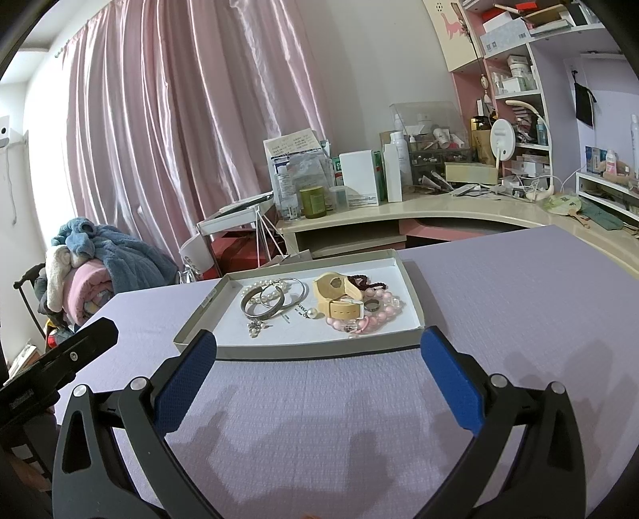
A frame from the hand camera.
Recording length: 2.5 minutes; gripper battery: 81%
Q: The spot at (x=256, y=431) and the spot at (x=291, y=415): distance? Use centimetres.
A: Roughly 3.6 cm
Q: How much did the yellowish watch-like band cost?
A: The photo doesn't show what it cost, so I can't tell.
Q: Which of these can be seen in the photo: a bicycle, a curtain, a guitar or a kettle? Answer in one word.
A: Curtain
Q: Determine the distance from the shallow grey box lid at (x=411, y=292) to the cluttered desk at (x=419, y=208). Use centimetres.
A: Roughly 50.2 cm
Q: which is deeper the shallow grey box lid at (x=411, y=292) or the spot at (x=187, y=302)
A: The spot at (x=187, y=302)
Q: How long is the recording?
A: The recording is 2.5 minutes long.
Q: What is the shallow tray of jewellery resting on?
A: A pale purple covered surface
